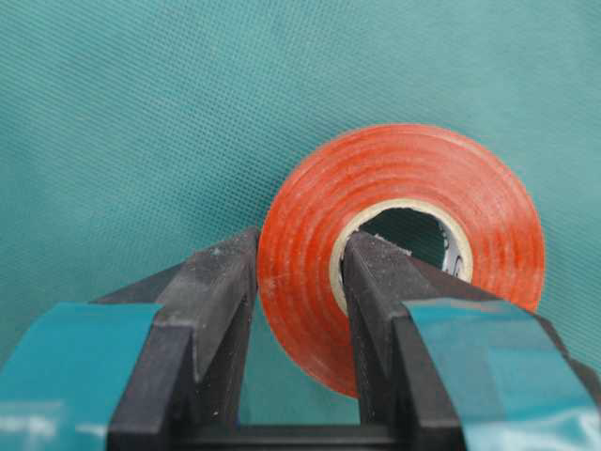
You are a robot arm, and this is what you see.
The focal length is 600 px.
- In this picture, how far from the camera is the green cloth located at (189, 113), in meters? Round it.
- Estimated at 0.18 meters.
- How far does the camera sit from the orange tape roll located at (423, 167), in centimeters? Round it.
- Its depth is about 14 centimeters.
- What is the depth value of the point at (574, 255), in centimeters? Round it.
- Maybe 17 centimeters.
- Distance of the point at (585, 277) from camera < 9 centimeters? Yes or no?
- No.
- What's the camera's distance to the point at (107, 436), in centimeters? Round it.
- Looks like 7 centimeters.
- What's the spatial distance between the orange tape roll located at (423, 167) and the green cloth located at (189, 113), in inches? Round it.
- About 3 inches.
